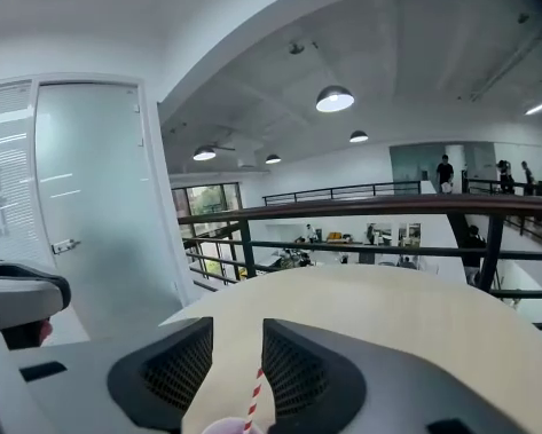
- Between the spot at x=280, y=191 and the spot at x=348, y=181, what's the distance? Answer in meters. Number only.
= 2.796
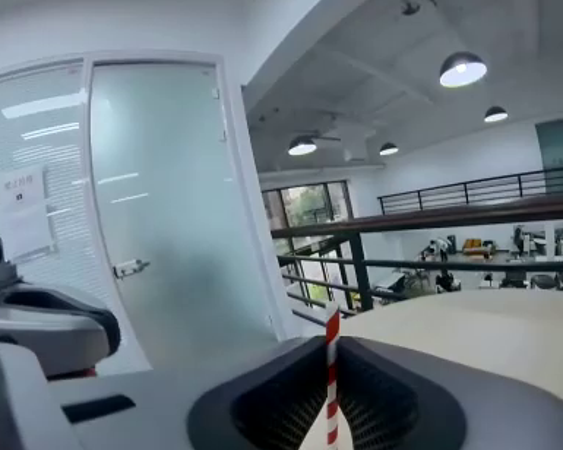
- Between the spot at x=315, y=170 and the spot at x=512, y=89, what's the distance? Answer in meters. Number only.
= 5.547
